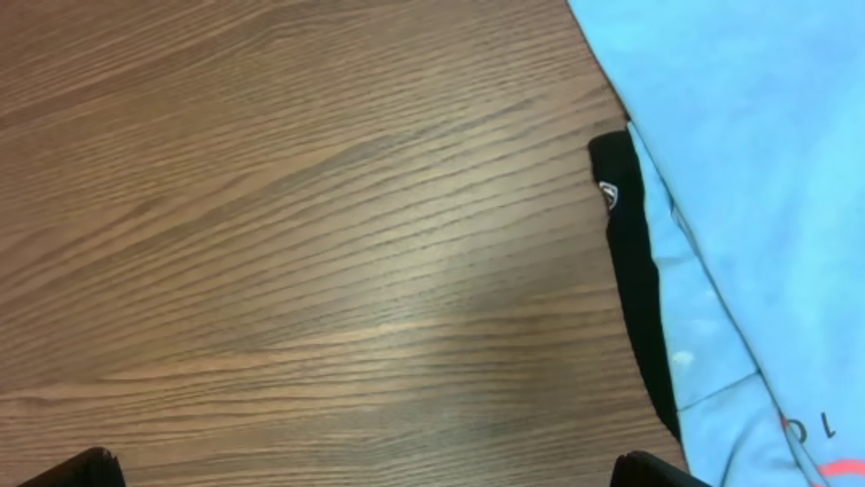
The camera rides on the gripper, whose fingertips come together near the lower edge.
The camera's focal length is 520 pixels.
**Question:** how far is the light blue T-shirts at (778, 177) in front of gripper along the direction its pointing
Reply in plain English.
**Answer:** The forward distance from the fingertips along the tool axis to the light blue T-shirts at (778, 177) is 19.9 centimetres.

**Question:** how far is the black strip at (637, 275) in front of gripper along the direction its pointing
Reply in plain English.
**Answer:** Only counting the approach direction, the black strip at (637, 275) is forward of the fingertip plane by 20.7 centimetres.

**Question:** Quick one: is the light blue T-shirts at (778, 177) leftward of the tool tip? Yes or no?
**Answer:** No

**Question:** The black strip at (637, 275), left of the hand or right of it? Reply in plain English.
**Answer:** To bring the tool in line with the black strip at (637, 275), nudge it right.

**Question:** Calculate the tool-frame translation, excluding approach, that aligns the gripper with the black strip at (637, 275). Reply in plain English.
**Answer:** The alignment correction needed for the black strip at (637, 275) in the gripper's own frame is 15.7 centimetres to the right and 4.8 centimetres down.

